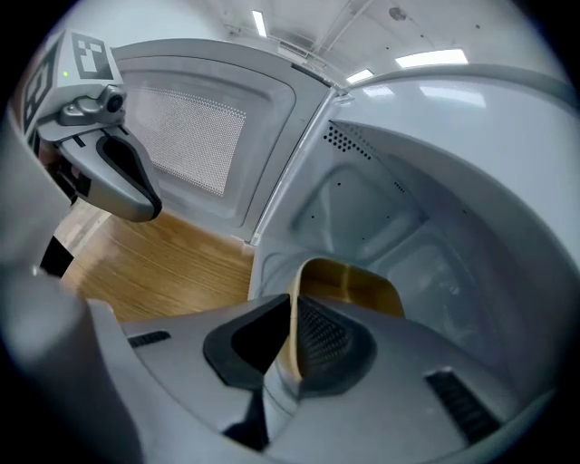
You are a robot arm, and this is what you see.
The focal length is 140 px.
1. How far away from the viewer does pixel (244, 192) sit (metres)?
Estimated at 0.186 metres.
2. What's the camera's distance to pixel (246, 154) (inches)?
It's roughly 6.0 inches from the lens.
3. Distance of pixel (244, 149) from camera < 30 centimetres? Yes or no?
Yes.
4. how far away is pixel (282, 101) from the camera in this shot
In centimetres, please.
Maybe 10.8 centimetres.
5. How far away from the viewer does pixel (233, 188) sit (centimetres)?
It's 18.5 centimetres away.
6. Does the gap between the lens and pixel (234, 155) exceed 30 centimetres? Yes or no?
No.
